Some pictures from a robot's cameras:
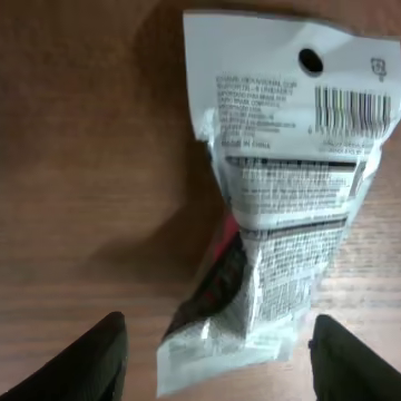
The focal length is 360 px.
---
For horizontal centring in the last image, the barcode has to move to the left.
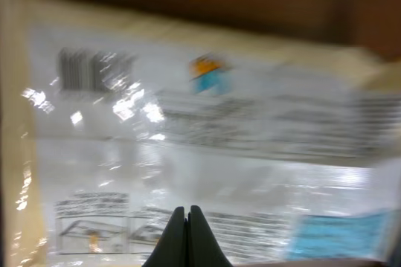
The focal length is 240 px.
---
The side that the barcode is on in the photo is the left.
